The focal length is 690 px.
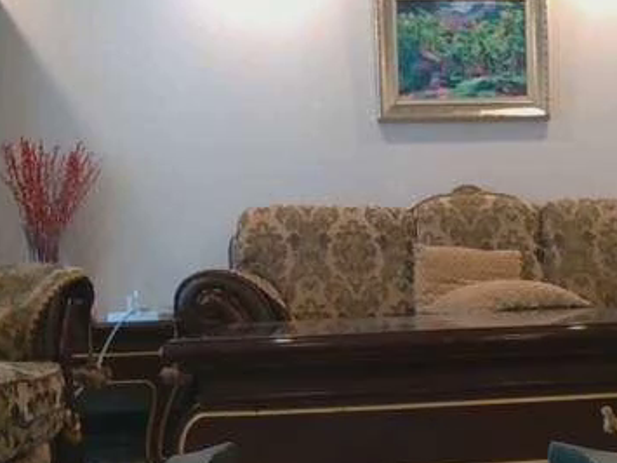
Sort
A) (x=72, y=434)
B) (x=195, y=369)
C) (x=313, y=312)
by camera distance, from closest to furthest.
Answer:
1. (x=195, y=369)
2. (x=72, y=434)
3. (x=313, y=312)

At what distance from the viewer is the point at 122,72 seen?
130.07 inches

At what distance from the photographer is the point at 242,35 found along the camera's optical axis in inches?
130.70

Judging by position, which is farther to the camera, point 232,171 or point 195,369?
point 232,171

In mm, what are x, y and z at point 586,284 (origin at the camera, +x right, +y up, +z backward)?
(1162, -221, -2787)

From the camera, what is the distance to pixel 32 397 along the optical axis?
1.342 metres

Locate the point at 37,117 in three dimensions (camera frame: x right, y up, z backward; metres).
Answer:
(-1.220, 0.507, -3.281)

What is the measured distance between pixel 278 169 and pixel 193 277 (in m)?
1.101

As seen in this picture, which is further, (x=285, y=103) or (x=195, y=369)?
(x=285, y=103)

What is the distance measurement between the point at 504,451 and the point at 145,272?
2.457m

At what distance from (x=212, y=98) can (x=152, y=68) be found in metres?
0.308

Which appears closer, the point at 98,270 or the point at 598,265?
the point at 598,265

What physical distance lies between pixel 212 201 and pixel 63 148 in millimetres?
715

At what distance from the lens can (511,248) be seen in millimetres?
2876

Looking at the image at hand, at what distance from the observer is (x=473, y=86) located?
10.748 feet

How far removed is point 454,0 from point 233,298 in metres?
1.918

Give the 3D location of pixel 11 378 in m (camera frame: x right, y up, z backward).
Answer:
(-0.547, -0.274, -1.293)

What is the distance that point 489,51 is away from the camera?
3287 millimetres

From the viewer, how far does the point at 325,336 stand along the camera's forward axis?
95.2 cm

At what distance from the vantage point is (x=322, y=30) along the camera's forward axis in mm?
3319

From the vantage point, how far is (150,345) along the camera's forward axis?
228.9cm

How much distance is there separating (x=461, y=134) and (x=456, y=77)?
0.887ft

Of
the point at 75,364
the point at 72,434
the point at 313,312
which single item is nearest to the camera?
the point at 72,434
